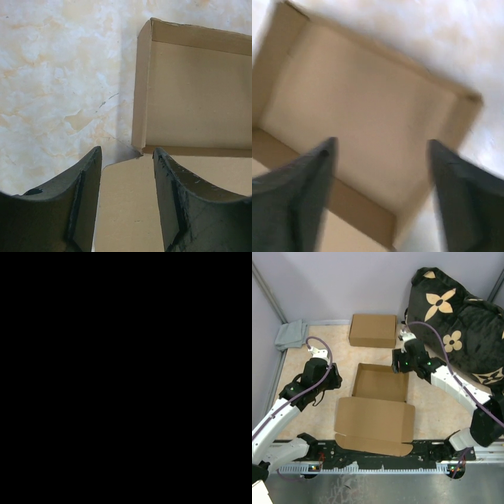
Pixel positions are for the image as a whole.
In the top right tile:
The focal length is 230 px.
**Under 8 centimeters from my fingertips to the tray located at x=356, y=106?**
Nope.

